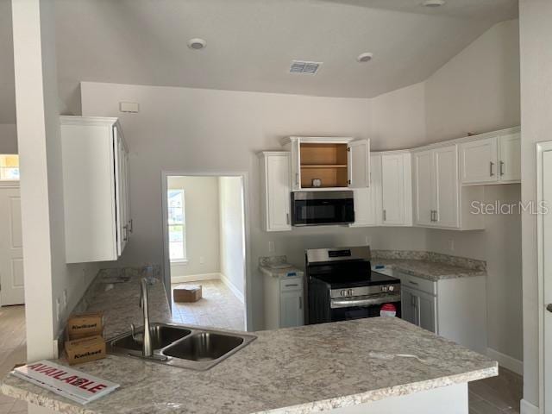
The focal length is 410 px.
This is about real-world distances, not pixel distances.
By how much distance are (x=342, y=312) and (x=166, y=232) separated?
2046 mm

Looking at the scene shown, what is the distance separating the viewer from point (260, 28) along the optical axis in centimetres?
347

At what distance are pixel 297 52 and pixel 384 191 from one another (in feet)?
6.10

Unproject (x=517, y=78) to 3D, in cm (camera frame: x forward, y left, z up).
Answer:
(368, -218, 116)

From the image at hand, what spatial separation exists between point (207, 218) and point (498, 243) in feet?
19.6

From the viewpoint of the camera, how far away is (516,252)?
377 centimetres

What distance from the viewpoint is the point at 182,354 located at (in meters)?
2.16

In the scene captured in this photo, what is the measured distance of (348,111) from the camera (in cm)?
509

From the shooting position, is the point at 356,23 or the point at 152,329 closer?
the point at 152,329

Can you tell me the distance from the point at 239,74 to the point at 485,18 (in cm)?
234

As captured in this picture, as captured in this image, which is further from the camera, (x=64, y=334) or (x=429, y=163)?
(x=429, y=163)

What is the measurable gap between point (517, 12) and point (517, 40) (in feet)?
0.84

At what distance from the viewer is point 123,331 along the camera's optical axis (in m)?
2.37

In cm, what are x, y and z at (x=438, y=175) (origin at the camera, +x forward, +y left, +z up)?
(425, -169, 33)

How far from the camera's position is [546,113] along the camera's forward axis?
2842 mm

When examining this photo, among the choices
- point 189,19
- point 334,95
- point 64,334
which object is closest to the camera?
point 64,334

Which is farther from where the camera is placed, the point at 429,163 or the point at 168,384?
the point at 429,163

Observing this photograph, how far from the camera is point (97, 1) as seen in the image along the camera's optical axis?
2975 mm

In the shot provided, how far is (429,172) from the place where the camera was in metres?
4.36

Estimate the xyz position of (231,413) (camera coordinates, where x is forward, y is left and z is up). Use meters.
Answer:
(1.39, 0.15, -0.70)

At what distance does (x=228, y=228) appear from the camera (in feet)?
25.7

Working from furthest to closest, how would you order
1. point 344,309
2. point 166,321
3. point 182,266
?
point 182,266 → point 344,309 → point 166,321

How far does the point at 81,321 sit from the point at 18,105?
42.4 inches
